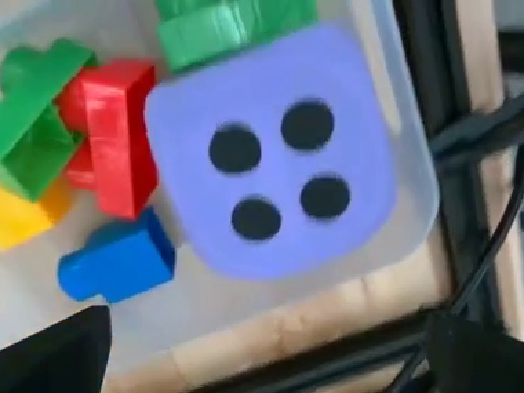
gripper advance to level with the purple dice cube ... 55 mm
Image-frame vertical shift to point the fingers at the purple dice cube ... up
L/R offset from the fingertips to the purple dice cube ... right 5 mm
